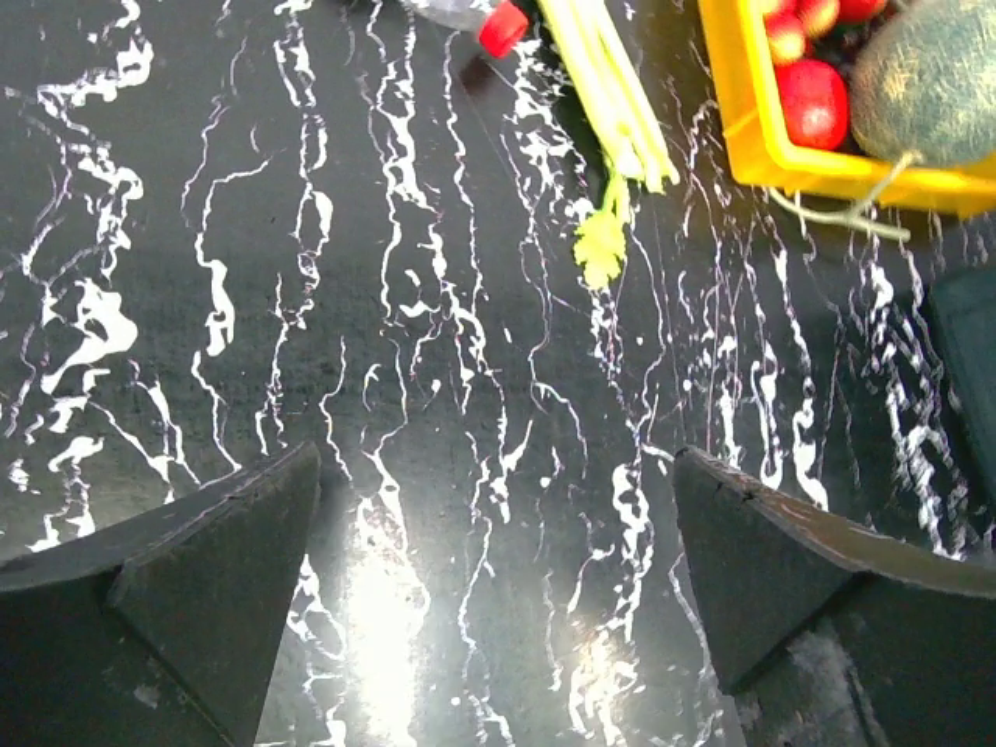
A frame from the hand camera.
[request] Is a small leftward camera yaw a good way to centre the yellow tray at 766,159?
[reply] No.
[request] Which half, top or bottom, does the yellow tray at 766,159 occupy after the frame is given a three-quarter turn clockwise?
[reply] Top.
